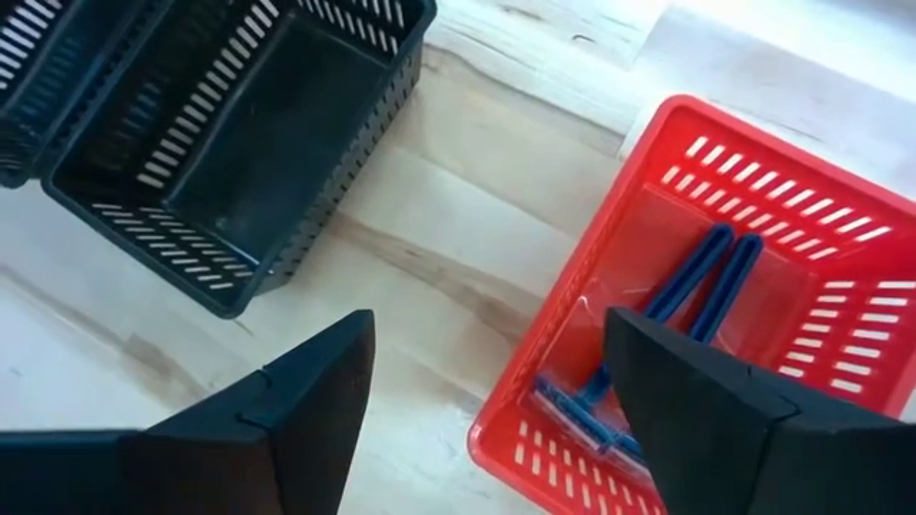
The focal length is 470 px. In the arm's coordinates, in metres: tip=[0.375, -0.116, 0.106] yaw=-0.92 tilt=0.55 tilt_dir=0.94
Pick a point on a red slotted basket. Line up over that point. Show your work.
Red slotted basket: at (802, 228)
Going straight down, the gripper lands at: (519, 334)
Error right in the picture ~ 0.116 m
Error up in the picture ~ 0.044 m
Picture right, in the arm's axes = (cos(yaw), sin(yaw)) = (cos(-0.92), sin(-0.92)) = (0.606, -0.796)
Picture up, in the arm's axes = (-sin(yaw), cos(yaw)) = (0.796, 0.606)
Move = error right * picture right + error up * picture up = 0.116 * (0.606, -0.796) + 0.044 * (0.796, 0.606) = (0.105, -0.066) m
Target = tip + move = (0.375, -0.116) + (0.105, -0.066) = (0.480, -0.182) m
Length of the move = sqrt(0.105**2 + (-0.066)**2) = 0.124 m
Already lined up (within 0.02 m)? 0.124 >= 0.02, so no
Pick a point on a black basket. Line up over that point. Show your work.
Black basket: at (245, 143)
Going straight down, the gripper lands at: (519, 334)
Error right in the picture ~ -0.142 m
Error up in the picture ~ 0.099 m
Picture right, in the arm's axes = (cos(yaw), sin(yaw)) = (cos(-0.92), sin(-0.92)) = (0.606, -0.796)
Picture up, in the arm's axes = (-sin(yaw), cos(yaw)) = (0.796, 0.606)
Move = error right * picture right + error up * picture up = -0.142 * (0.606, -0.796) + 0.099 * (0.796, 0.606) = (-0.007, 0.173) m
Target = tip + move = (0.375, -0.116) + (-0.007, 0.173) = (0.368, 0.057) m
Length of the move = sqrt((-0.007)**2 + 0.173**2) = 0.173 m
Already lined up (within 0.02 m)? 0.173 >= 0.02, so no
